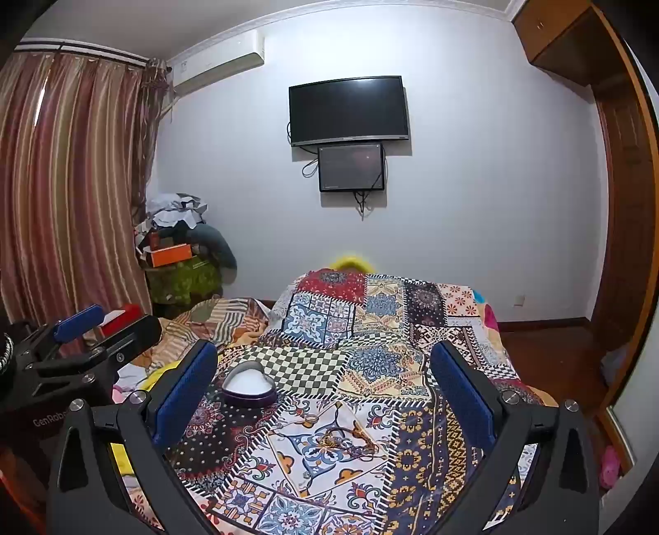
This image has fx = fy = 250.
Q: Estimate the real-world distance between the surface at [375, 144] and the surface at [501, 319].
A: It's about 5 feet.
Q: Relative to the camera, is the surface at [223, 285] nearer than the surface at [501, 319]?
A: No
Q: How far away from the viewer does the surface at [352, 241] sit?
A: Its depth is about 5 feet.
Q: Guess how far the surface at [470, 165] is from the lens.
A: 4 feet.
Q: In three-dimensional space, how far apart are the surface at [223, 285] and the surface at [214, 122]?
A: 4 feet or so.
